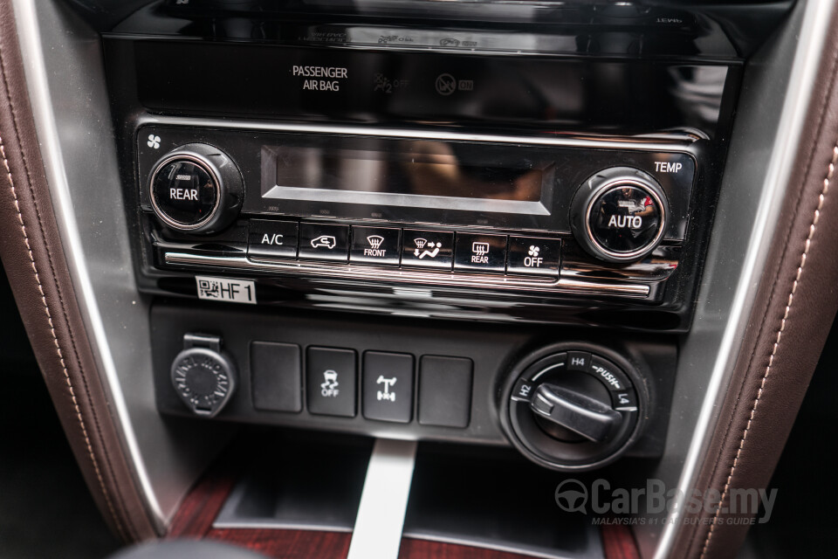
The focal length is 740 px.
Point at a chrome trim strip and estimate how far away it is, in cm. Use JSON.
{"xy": [447, 136], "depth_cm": 29.2}
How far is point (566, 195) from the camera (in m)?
0.29
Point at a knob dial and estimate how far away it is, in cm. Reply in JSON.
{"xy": [573, 407], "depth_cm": 31.4}
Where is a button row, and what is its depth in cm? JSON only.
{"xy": [404, 248], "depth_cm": 30.0}
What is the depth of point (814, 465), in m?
0.31
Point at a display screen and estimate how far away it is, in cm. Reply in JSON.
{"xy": [406, 175], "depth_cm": 29.6}
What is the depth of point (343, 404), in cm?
34.2
